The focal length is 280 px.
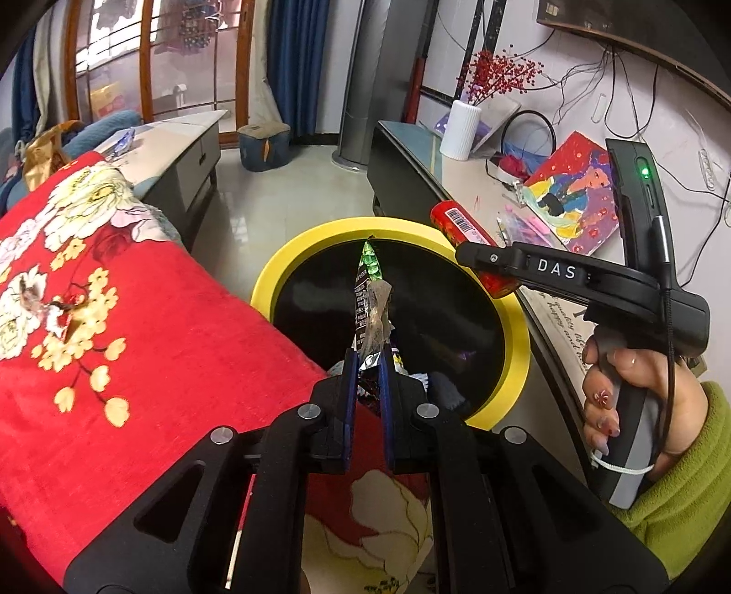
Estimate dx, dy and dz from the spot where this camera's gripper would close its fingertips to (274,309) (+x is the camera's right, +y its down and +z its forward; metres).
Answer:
(-0.083, -0.018, 0.119)

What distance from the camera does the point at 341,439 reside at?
0.069 meters

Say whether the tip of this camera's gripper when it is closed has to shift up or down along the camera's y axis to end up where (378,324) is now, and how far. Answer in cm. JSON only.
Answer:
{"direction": "up", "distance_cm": 1.9}

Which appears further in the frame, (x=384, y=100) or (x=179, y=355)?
(x=384, y=100)

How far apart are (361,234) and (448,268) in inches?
4.58

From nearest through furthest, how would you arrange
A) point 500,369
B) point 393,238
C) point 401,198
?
point 500,369, point 393,238, point 401,198

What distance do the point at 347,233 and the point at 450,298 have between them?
153 millimetres

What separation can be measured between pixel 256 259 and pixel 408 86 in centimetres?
132.4

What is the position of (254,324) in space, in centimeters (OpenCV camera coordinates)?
(-6.5, 1.9, 15.6)

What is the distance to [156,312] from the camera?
139mm

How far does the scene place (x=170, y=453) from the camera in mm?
88

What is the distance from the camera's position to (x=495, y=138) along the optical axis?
83.7 centimetres

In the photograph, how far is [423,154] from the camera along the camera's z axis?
783 millimetres

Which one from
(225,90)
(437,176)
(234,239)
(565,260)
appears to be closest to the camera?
(565,260)

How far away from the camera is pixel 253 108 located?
1.447m

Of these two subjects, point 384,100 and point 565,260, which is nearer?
point 565,260

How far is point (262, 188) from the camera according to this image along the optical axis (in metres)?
1.341

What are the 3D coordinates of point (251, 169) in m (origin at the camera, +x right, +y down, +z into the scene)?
(-0.663, -0.713, 1.443)

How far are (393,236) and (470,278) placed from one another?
106 mm

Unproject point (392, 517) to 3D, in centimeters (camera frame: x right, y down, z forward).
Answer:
(1.2, 10.1, 9.5)

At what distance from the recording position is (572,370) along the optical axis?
325 millimetres

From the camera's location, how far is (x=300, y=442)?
0.209 ft

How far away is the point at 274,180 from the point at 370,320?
1.504 m

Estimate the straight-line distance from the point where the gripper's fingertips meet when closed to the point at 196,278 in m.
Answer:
0.128

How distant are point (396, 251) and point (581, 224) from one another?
530mm

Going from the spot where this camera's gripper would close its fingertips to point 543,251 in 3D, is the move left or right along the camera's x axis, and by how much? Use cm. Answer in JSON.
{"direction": "right", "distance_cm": 8.7}

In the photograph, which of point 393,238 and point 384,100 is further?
point 384,100
